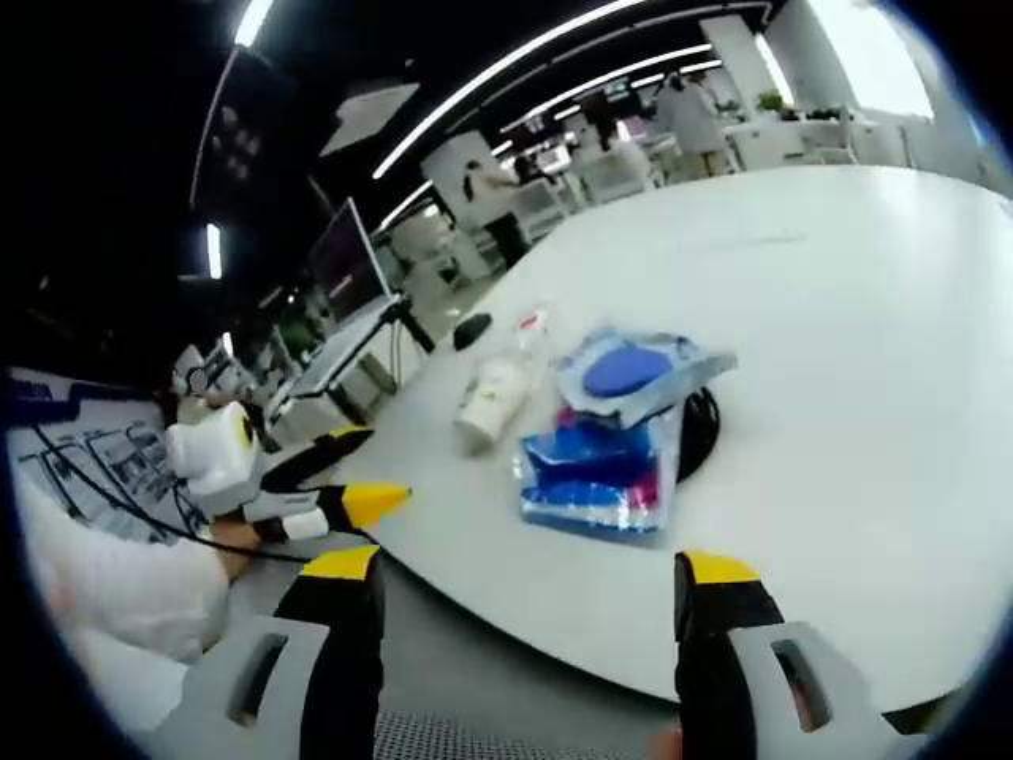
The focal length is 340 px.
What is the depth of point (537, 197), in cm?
261.4
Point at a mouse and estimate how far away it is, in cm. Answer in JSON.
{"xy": [469, 331], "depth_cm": 62.5}
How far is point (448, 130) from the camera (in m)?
3.792
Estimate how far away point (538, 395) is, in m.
0.394
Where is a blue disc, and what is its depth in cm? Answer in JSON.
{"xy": [627, 368], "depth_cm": 28.7}
